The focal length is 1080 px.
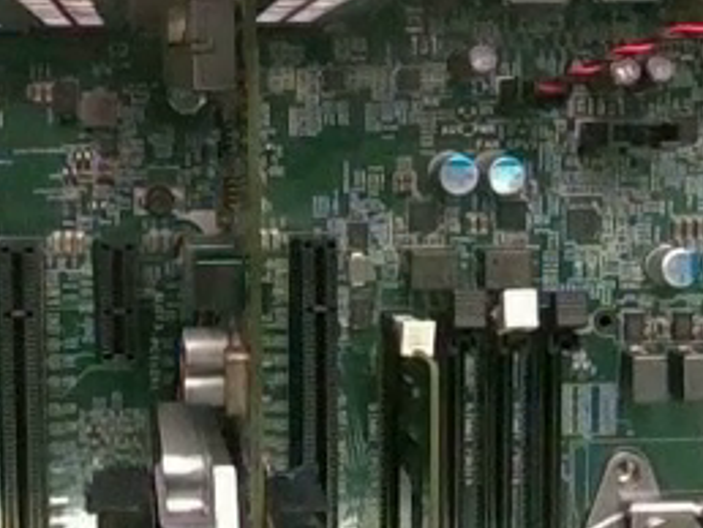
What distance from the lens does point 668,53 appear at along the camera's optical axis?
237mm

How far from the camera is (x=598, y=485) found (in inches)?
9.74

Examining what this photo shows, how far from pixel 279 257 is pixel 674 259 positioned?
8.0cm

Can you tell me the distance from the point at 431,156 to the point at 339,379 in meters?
0.05

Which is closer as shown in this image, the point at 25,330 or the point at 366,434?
the point at 25,330

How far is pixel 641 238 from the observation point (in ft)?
0.80

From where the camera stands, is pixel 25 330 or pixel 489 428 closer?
pixel 25 330

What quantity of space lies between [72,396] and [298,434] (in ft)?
0.16

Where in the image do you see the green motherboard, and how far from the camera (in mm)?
(557, 172), 237 mm

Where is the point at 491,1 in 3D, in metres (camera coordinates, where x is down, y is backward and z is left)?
(-0.054, -0.226, -0.028)

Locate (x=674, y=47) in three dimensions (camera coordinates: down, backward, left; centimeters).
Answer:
(-4.6, -23.7, -6.6)

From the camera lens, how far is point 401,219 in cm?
23.3

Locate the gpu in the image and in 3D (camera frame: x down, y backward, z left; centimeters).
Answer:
(205,515), at (3.5, -15.2, 2.1)

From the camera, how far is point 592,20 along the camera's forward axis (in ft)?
0.77

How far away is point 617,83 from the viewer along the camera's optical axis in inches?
8.89

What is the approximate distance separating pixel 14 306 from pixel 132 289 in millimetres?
24

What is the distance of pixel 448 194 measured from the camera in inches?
9.18

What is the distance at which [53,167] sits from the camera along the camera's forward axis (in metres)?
0.22
